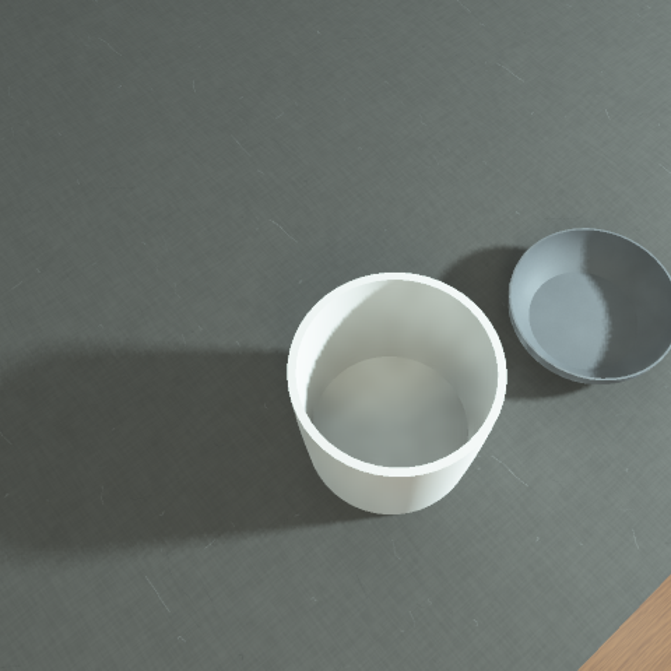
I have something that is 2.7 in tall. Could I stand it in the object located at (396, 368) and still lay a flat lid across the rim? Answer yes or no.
Yes.

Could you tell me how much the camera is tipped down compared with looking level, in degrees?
66

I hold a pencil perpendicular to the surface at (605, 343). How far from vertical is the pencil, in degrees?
0

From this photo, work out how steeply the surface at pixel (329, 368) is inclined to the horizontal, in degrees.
88

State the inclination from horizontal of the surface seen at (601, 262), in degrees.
43

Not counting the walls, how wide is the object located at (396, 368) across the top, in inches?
4.0

